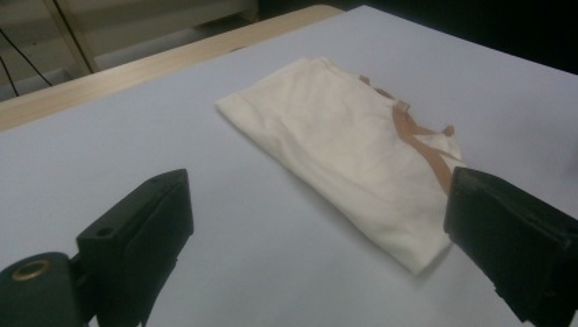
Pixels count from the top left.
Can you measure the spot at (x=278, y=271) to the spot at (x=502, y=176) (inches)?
8.0 inches
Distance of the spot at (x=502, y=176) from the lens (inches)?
9.7 inches
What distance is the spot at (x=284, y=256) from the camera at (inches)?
7.6 inches
